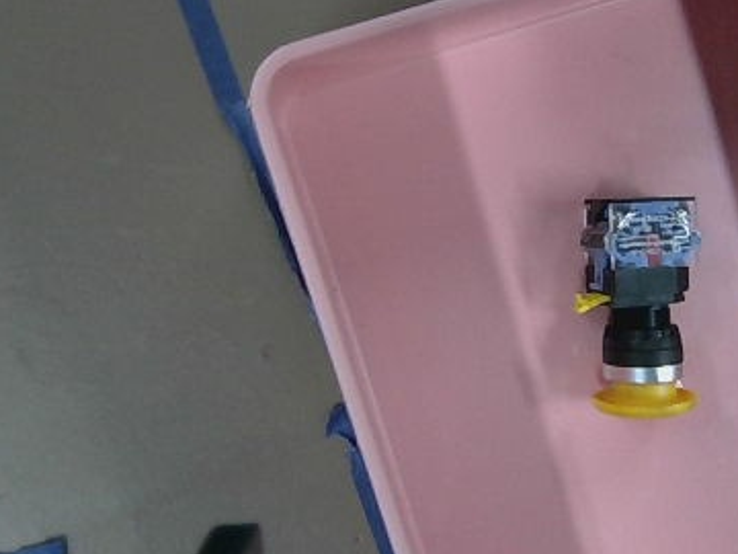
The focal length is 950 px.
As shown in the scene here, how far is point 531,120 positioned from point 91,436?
0.617 ft

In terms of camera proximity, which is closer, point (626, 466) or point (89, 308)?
point (89, 308)

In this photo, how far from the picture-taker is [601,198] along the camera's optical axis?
13.71 inches

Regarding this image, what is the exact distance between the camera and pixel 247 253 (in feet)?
1.102

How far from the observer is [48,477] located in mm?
342

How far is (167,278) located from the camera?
0.335 meters

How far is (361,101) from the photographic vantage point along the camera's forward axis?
0.331 meters

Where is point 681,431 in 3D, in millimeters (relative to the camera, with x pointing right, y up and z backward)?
(121, -60, -366)

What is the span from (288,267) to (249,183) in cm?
3.2

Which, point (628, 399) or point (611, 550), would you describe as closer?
point (628, 399)

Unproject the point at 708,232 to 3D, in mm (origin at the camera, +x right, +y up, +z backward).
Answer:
(131, 17, -356)

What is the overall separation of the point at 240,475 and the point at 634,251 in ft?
0.520

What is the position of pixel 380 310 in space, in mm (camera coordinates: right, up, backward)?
(4, -12, -342)

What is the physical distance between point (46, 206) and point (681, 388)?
0.230 meters

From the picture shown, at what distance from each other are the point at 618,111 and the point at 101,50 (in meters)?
0.183

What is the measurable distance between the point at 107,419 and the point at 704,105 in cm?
24.3

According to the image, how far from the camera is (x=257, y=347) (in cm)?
34.2

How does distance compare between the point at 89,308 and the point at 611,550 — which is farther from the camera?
the point at 611,550

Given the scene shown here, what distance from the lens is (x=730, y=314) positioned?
1.188 ft

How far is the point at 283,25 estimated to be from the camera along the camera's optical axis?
1.068 ft

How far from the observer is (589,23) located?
0.338m
